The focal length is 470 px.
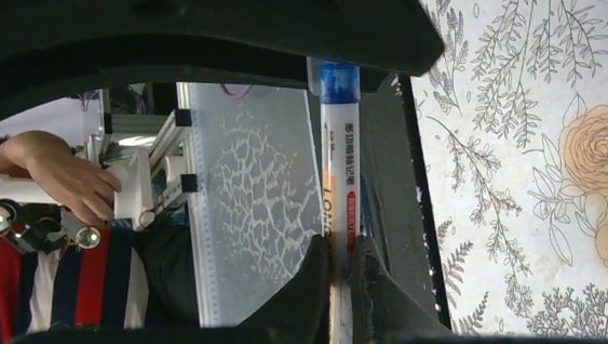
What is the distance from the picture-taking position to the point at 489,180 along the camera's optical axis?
0.816ft

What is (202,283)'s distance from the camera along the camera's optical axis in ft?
2.473

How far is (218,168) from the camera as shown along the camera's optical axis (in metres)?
0.660

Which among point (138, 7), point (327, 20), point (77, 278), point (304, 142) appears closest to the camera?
point (138, 7)

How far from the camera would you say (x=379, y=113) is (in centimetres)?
33.3

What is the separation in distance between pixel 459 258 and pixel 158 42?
0.214 metres

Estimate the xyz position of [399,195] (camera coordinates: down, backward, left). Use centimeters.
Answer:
(1.6, -31.8, -6.6)

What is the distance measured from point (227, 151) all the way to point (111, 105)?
169.6 cm

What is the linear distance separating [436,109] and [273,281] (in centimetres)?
29.5

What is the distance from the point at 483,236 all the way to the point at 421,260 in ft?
0.182

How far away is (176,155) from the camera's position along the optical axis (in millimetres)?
880

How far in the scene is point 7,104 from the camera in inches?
4.38

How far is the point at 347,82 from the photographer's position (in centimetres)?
13.2

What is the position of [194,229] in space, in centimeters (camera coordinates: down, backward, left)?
(9.5, -77.9, 17.6)

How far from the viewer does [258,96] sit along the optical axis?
1.723ft

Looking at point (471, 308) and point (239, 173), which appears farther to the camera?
point (239, 173)

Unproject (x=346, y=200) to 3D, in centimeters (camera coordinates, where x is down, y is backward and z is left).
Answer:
(0.9, -13.9, -1.3)

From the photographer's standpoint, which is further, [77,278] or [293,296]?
[77,278]

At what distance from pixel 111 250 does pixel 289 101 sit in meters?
0.704

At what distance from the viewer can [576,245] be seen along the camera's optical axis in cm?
20.5

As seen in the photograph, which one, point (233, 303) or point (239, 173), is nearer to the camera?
point (239, 173)

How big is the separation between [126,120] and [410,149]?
1.986m

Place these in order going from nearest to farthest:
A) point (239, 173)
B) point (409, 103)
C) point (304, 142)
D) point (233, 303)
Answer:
point (409, 103) → point (304, 142) → point (239, 173) → point (233, 303)
